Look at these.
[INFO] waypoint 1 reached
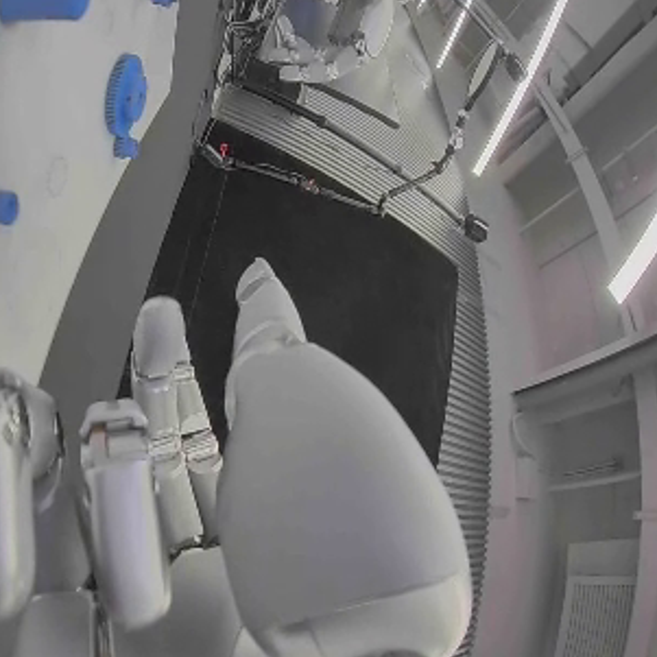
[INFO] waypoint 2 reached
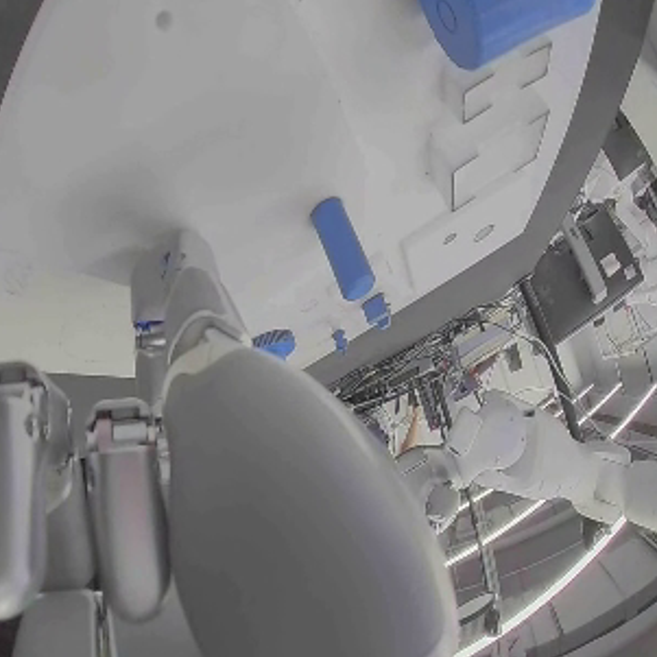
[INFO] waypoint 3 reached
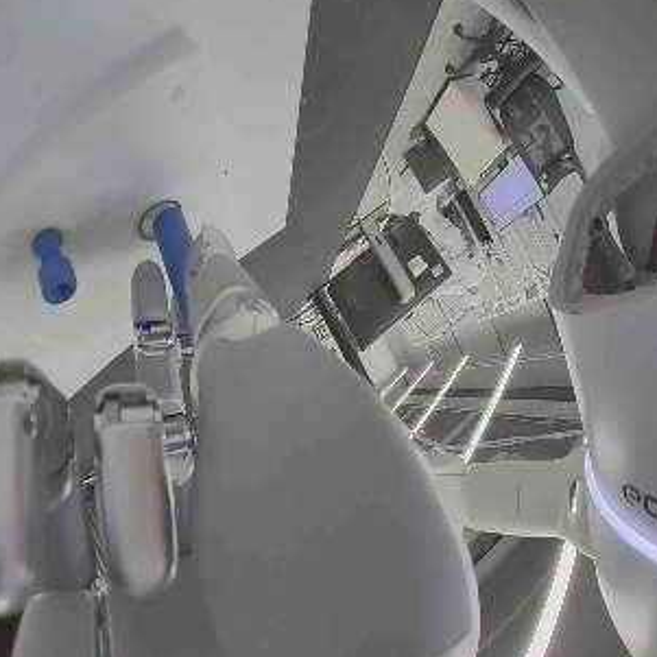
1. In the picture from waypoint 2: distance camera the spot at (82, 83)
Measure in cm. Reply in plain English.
About 5.1 centimetres from the camera.
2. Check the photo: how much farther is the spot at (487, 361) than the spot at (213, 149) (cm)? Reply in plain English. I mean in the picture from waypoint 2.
95.0 centimetres more distance.
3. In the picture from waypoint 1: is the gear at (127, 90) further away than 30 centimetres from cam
no
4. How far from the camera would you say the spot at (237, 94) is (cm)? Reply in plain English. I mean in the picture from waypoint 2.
I'd estimate 8.3 centimetres.
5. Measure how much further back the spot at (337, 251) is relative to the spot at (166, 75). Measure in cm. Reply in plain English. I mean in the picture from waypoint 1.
About 92.5 centimetres further away.
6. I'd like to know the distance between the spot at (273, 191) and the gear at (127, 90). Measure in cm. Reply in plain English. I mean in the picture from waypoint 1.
Best guess: 101.3 centimetres.
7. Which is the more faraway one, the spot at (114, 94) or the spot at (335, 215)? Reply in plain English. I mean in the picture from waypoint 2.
The spot at (335, 215).
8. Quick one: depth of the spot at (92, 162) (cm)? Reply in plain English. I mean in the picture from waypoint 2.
6.9 centimetres from the camera.
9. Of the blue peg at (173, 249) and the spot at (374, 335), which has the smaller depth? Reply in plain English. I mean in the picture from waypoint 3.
the blue peg at (173, 249)
